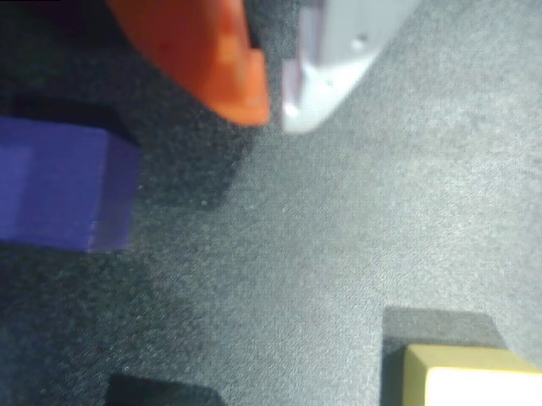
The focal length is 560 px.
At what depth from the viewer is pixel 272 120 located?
0.161 m

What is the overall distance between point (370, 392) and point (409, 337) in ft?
0.063

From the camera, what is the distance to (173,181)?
160 mm

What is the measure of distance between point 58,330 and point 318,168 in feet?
0.294

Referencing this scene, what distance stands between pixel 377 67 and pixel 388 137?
2.1 cm

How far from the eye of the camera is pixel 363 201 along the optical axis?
0.520ft

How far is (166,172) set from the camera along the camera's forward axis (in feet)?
0.527

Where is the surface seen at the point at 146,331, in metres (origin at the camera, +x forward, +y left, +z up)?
(0.158, 0.042, -0.038)

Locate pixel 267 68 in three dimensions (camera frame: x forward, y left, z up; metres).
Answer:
(0.161, 0.007, 0.038)

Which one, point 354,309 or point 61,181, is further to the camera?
point 354,309

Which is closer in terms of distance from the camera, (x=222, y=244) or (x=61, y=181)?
(x=61, y=181)

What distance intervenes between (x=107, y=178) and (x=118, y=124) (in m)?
0.033

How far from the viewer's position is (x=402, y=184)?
0.519 feet

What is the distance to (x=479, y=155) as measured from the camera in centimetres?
15.8

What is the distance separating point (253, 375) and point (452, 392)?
0.190 feet

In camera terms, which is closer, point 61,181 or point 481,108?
point 61,181

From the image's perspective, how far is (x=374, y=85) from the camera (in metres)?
0.160

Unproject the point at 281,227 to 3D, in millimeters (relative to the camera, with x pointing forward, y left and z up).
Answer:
(159, 2, -8)

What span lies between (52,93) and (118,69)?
0.071 feet

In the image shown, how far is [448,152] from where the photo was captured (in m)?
0.158

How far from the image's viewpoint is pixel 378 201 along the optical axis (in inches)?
6.23
